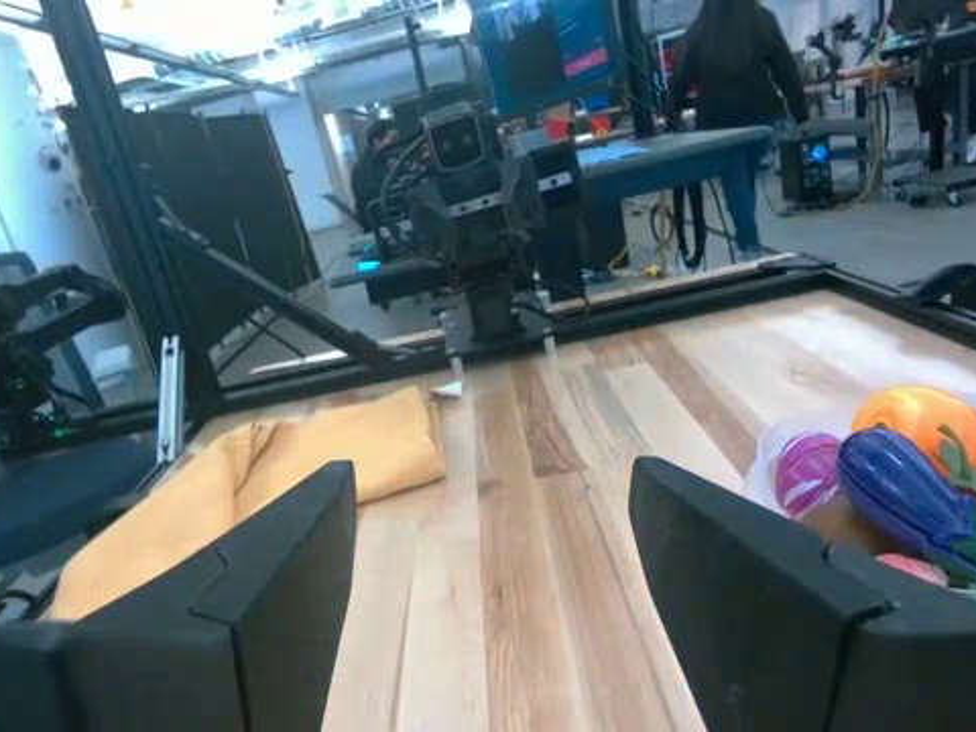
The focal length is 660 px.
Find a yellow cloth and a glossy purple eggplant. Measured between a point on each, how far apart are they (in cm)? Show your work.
Yellow cloth: at (381, 434), depth ≈ 59.0 cm
Glossy purple eggplant: at (901, 495), depth ≈ 26.2 cm
Offset across the image ≈ 23.3 cm
Depth offset = 59.0 - 26.2 = 32.8 cm
Distance = sqrt(offset across the image^2 + depth offset^2) = sqrt(23.3^2 + 32.8^2) = 40.2 cm
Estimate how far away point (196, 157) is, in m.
4.78
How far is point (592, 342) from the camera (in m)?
0.74
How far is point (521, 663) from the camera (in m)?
0.33
